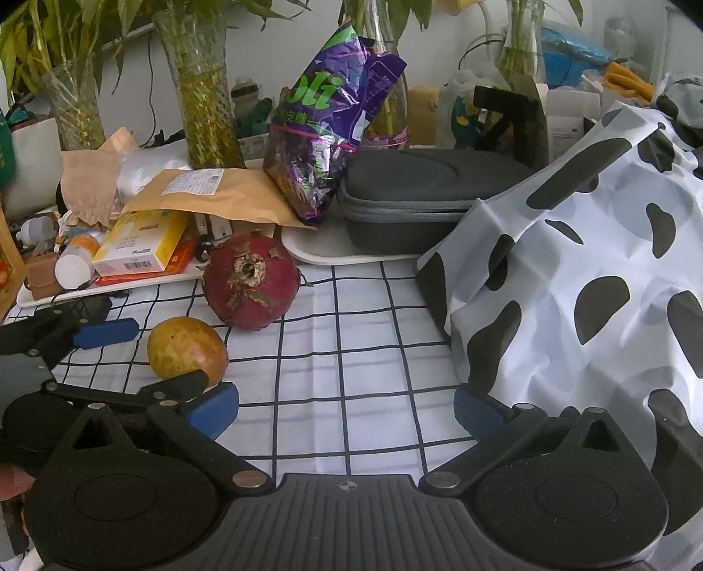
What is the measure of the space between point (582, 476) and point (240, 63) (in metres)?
0.970

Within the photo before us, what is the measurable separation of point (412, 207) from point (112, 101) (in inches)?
40.64

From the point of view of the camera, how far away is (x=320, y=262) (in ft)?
0.977

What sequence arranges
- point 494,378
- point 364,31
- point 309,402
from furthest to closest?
1. point 364,31
2. point 309,402
3. point 494,378

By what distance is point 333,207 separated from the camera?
35.3cm

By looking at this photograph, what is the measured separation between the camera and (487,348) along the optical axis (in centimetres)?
19.1

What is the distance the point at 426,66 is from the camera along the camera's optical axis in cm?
70.4

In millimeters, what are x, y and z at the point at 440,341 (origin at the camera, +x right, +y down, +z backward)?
(72, 27, -245)

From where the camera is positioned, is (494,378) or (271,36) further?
(271,36)

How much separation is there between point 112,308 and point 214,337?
179 millimetres

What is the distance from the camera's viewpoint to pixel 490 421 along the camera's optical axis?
9.6 cm

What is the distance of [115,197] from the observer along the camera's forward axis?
0.348 metres

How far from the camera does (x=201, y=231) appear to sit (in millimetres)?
351

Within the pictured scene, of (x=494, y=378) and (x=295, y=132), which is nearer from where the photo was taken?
(x=494, y=378)

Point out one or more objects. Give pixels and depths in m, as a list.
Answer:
- purple snack bag (325,128): 0.291 m
- mango (187,348): 0.201 m
- cow-patterned bag (592,272): 0.170 m
- grey zip case (421,197): 0.254 m
- bare cloth (351,351): 0.244 m

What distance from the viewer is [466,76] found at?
14.38 inches

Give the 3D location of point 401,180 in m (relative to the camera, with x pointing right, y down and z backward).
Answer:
(0.048, -0.110, -0.271)

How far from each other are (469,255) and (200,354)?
8.00 inches
